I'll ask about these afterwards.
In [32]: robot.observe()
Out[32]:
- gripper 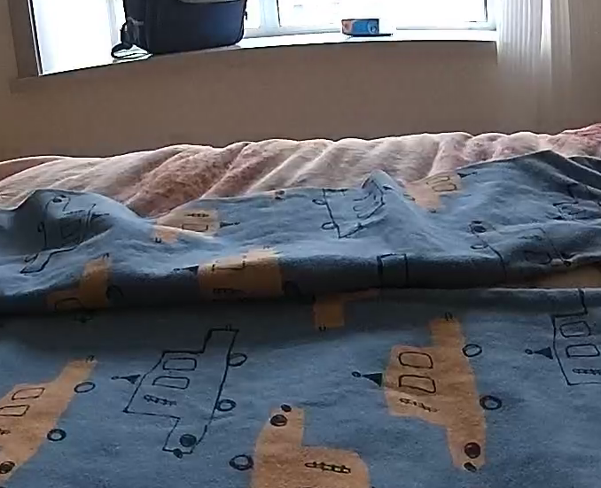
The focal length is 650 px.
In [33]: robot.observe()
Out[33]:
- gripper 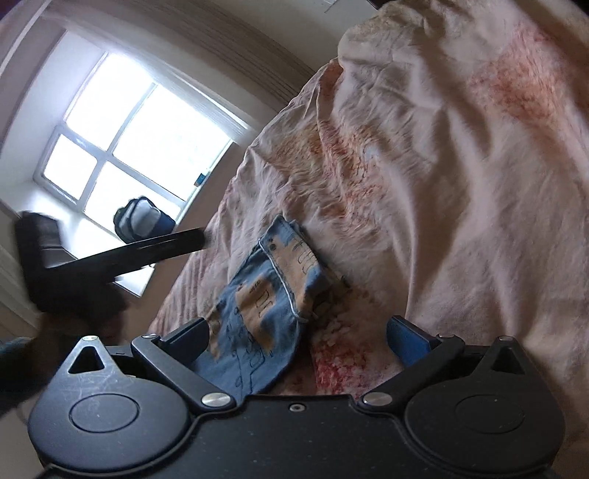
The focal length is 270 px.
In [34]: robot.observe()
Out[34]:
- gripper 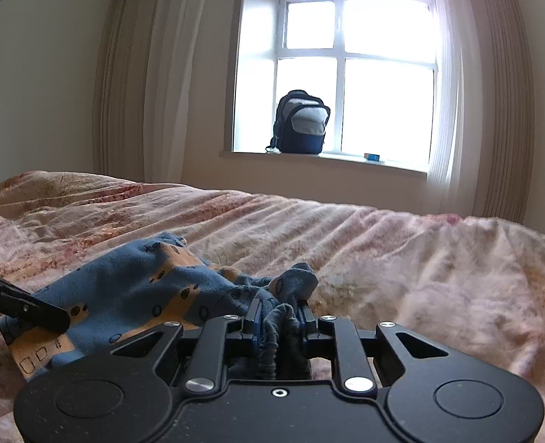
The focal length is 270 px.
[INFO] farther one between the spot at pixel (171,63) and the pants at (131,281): The spot at pixel (171,63).
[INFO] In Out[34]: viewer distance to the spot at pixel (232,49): 1.64 m.
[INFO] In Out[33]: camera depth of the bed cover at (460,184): 0.13 m.
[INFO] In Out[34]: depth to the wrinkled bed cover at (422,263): 0.27 m.
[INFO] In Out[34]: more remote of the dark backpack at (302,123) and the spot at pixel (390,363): The dark backpack at (302,123).
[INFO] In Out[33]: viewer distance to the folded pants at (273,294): 0.21 m.
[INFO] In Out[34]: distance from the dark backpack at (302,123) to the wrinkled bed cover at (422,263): 1.56 m.
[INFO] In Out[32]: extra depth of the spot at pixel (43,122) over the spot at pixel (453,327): 1.47 m.
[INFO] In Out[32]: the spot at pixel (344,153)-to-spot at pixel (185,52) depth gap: 1.29 m.
